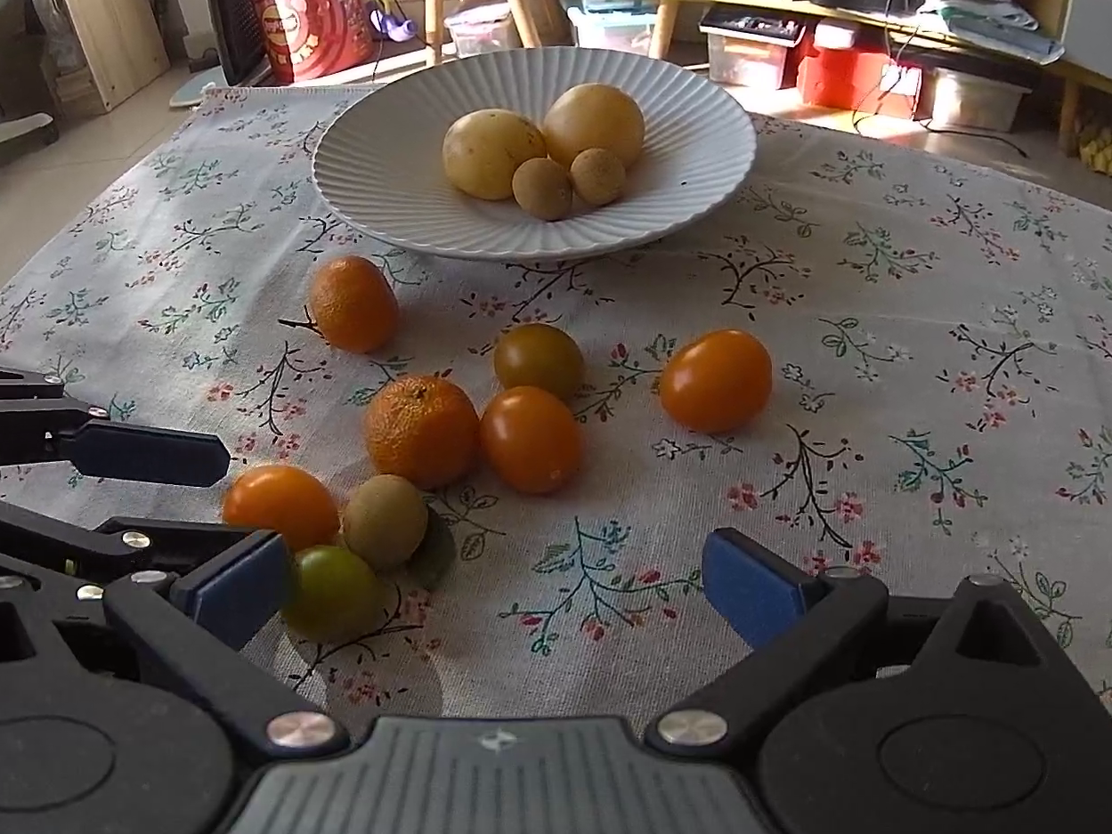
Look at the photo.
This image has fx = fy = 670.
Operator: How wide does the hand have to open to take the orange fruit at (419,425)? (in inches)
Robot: 1.4 in
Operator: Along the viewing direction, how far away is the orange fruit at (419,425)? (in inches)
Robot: 7.8 in
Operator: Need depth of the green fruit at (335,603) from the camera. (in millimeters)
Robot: 169 mm
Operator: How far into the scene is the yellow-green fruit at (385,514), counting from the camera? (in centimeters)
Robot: 18.7 cm
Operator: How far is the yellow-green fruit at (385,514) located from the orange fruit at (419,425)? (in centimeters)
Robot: 2.9 cm
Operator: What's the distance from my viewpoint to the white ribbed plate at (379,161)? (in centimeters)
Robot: 31.5 cm
